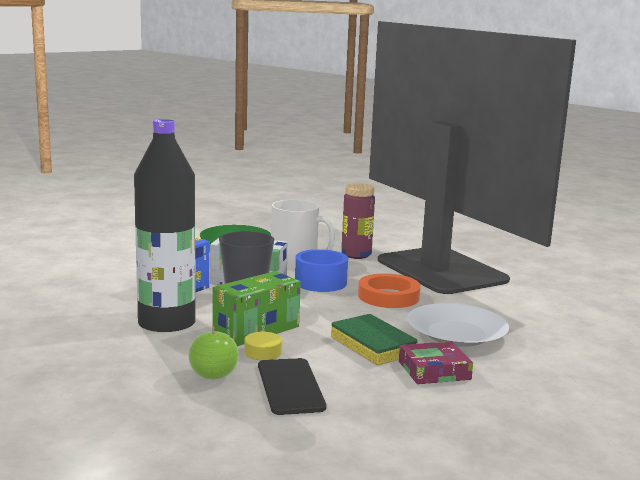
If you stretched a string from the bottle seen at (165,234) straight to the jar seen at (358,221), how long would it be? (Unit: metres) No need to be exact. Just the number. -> 0.5
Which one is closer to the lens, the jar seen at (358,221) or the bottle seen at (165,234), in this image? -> bottle
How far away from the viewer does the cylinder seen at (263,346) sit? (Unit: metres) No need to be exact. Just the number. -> 1.2
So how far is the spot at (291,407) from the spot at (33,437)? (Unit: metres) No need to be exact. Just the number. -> 0.3
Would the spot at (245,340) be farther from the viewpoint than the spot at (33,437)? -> Yes.
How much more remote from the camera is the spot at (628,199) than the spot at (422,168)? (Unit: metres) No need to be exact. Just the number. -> 0.6
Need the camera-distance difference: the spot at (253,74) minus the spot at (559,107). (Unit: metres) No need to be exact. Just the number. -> 3.6
